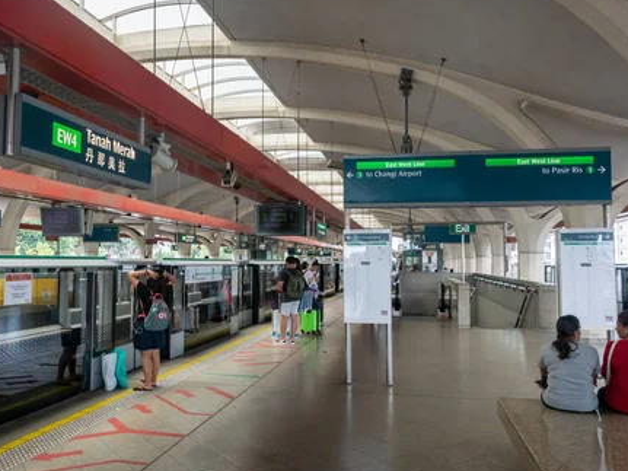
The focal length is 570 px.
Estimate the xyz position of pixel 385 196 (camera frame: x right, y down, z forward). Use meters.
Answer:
(0.89, -0.50, 7.24)

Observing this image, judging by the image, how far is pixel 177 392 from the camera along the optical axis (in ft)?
22.4

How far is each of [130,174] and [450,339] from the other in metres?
8.74

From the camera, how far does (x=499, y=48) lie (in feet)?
33.8

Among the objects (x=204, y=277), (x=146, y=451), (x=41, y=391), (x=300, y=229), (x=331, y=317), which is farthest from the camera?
(x=331, y=317)

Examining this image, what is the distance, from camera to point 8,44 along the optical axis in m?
3.59

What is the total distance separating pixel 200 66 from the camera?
14897 mm

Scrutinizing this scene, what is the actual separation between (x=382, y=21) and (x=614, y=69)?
395cm

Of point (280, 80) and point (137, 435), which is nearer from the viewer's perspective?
point (137, 435)

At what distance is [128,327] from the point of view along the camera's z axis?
26.6 feet

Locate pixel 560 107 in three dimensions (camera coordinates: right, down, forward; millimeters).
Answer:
(5056, -2655, 12111)

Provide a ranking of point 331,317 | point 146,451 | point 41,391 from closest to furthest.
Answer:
point 146,451
point 41,391
point 331,317

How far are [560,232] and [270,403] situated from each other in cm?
407

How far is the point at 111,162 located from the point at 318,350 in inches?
260

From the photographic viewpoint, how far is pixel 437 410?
626 cm

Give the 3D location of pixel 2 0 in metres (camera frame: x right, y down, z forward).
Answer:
(-1.93, -1.45, 3.32)

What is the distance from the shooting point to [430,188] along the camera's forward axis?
7165mm

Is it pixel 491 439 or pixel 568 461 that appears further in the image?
pixel 491 439

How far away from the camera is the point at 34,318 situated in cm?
621

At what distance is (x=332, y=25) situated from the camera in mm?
10681

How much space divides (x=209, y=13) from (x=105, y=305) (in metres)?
6.10

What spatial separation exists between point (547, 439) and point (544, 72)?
864 cm

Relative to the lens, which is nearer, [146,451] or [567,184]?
[146,451]
